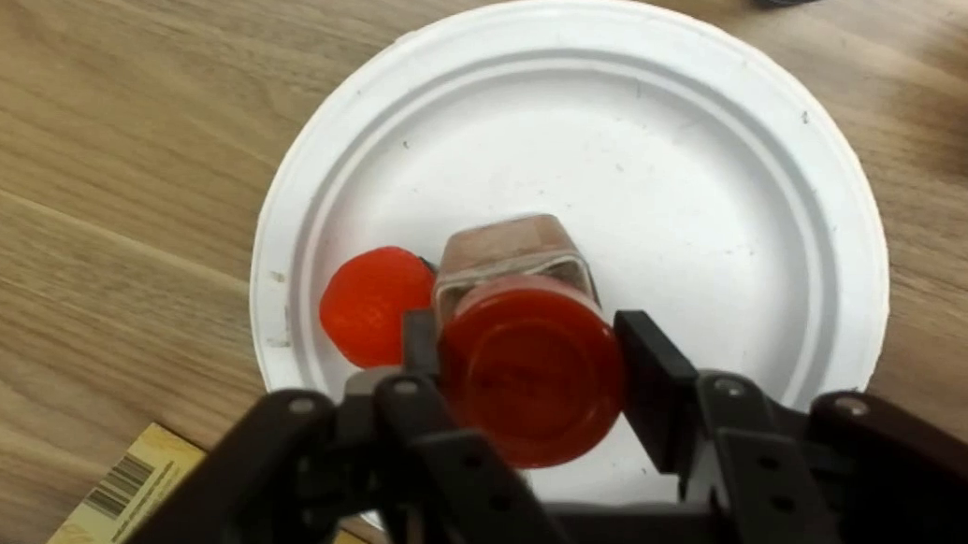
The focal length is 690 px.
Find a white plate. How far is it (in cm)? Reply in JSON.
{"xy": [580, 107], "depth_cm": 23.8}
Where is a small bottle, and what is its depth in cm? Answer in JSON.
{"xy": [526, 339], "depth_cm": 15.2}
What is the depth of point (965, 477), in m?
0.099
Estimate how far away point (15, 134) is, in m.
0.266
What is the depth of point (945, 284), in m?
0.246
